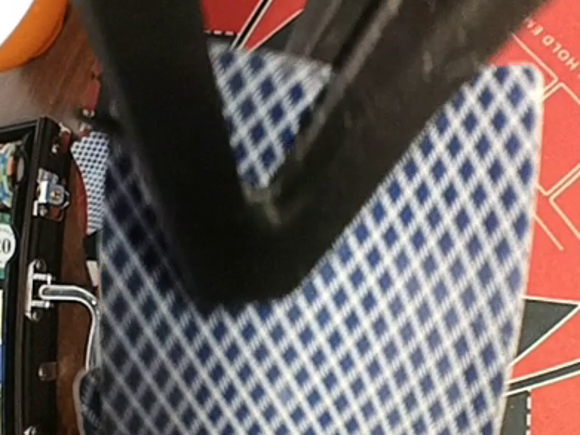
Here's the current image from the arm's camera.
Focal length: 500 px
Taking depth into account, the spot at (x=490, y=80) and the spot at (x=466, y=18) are 1.4 cm apart.
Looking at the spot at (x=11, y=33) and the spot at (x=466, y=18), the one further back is the spot at (x=11, y=33).
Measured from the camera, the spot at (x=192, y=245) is 5.7 cm away.
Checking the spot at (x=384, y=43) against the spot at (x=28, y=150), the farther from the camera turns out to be the spot at (x=28, y=150).
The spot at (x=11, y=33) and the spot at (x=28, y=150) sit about 7.6 cm from each other.
